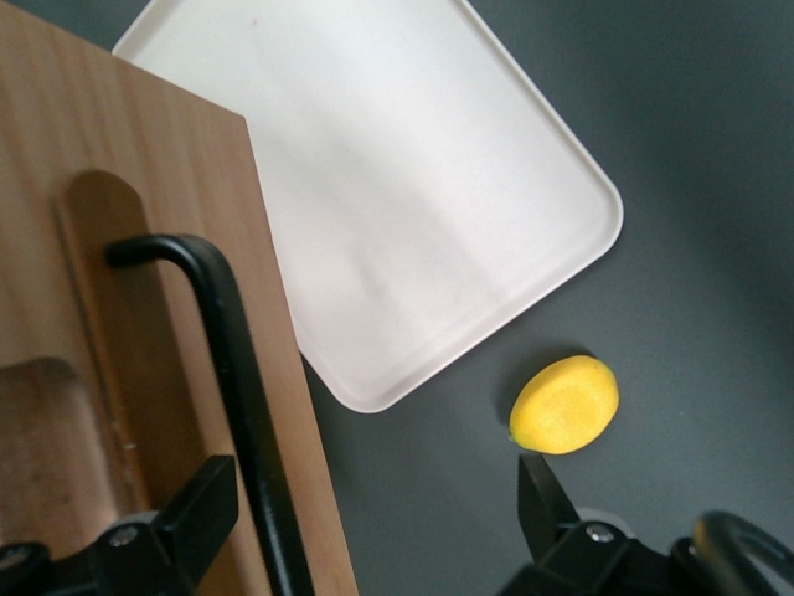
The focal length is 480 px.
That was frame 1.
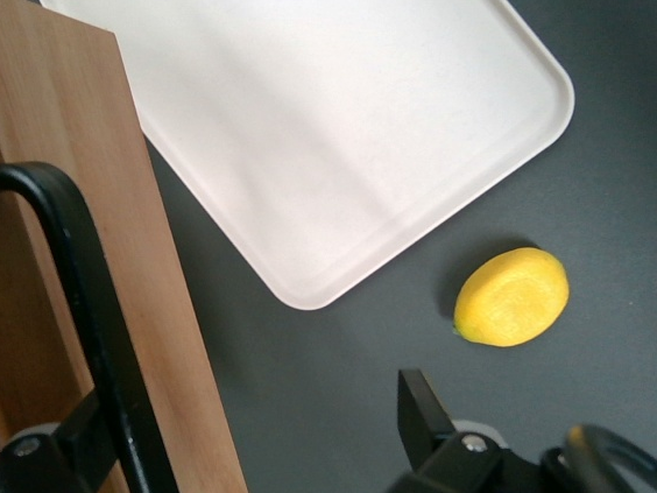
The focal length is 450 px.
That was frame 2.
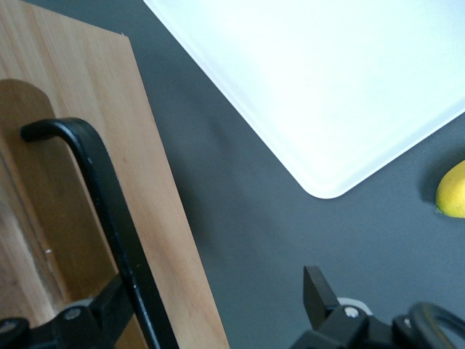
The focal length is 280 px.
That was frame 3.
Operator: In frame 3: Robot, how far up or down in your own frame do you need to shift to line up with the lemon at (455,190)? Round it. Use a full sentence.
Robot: From the hand camera's perspective, the lemon at (455,190) is offset from the gripper centerline by 2 centimetres up.
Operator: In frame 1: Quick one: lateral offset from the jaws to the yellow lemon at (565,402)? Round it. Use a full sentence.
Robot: The sideways correction needed to align the end effector with the yellow lemon at (565,402) is 12 centimetres right.
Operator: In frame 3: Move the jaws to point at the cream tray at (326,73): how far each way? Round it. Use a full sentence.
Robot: The sideways and vertical offset from the gripper's axis to the cream tray at (326,73) is 11 centimetres right and 15 centimetres up.
